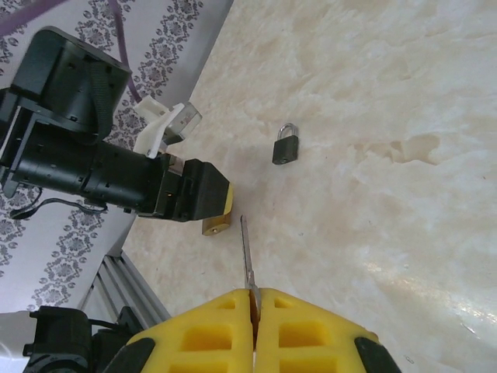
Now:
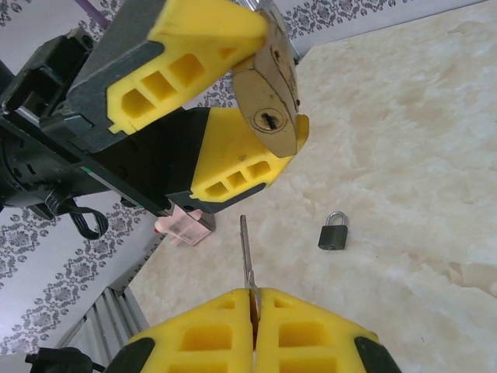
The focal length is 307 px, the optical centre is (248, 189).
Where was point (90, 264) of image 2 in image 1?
[82, 237]
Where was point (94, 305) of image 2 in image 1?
[98, 273]
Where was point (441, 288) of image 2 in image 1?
[384, 170]
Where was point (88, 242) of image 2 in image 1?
[73, 216]
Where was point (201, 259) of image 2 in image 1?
hidden
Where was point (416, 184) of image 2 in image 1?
[357, 74]
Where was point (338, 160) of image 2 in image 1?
[285, 73]
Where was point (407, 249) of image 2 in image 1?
[352, 141]
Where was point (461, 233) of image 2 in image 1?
[400, 110]
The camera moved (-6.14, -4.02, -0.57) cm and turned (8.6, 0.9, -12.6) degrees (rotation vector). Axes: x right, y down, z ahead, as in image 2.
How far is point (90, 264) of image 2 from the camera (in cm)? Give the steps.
Match in image 1: (82, 237)
Lens distortion: small
With the camera's turn undone = (82, 237) rotated by (-8.6, -0.9, 12.6) degrees = (59, 246)
Shift in x = 59 − 90 = -31 px
Pixels from centre = 59 − 248 = -189 px
Depth = (focal length × move right − pixels from centre × move ahead) ÷ shift = (307 × (-6.14) − (-189) × (-0.57)) ÷ (-31) = (-1884.98 − 107.73) ÷ (-31) = -1992.71 ÷ (-31) = 64.3 cm
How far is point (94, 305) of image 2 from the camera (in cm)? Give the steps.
Match in image 1: (98, 273)
Lens distortion: small
With the camera's turn undone = (98, 273) rotated by (-8.6, -0.9, 12.6) degrees = (64, 287)
Shift in x = 64 − 94 = -30 px
Pixels from centre = 64 − 248 = -184 px
Depth = (focal length × move right − pixels from centre × move ahead) ÷ shift = (307 × (-6.14) − (-184) × (-0.57)) ÷ (-30) = (-1884.98 − 104.88) ÷ (-30) = -1989.86 ÷ (-30) = 66.3 cm
